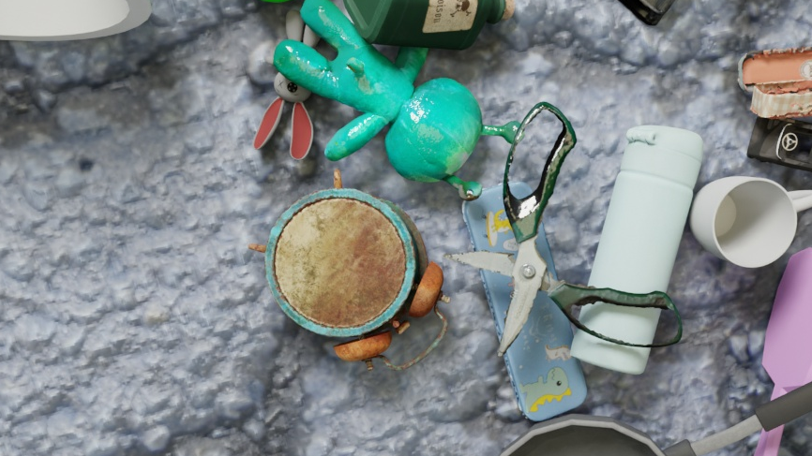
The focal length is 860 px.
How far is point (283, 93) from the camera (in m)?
0.658
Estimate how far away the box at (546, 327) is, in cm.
73.6
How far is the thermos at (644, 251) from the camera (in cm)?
72.1
